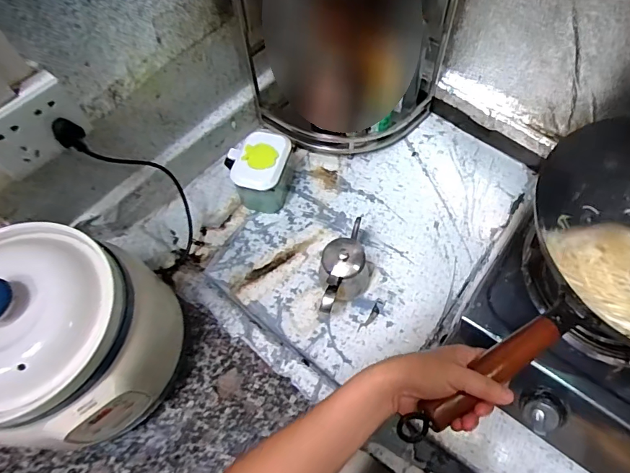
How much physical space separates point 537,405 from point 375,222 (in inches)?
14.84

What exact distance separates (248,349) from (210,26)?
48.0 centimetres

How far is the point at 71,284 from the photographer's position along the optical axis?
477 mm

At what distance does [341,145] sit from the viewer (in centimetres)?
85.4

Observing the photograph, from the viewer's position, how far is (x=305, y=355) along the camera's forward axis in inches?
25.74

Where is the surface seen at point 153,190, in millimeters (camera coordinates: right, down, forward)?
(-258, -76, 744)

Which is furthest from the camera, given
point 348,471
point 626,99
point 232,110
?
point 348,471

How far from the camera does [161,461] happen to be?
595 millimetres

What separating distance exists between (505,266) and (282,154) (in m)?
0.39

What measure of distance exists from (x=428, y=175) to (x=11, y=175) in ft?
2.02

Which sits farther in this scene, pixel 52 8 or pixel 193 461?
pixel 193 461

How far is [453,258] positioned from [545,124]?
29.2 centimetres

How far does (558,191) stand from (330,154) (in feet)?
1.37

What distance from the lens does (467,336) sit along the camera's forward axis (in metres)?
0.55

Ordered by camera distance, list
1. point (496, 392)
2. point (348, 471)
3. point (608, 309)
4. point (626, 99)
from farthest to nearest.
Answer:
point (348, 471)
point (626, 99)
point (608, 309)
point (496, 392)

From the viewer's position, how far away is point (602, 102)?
62.1cm

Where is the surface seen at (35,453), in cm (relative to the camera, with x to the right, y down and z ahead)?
(-35.1, 27.6, 61.0)

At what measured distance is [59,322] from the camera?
1.561 feet

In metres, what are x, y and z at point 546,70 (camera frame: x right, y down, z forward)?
(0.370, -0.265, 0.644)

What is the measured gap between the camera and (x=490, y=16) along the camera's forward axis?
0.65 meters

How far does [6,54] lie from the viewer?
49.5 cm

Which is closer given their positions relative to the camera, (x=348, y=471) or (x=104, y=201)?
(x=104, y=201)

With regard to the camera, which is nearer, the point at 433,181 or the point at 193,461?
the point at 193,461
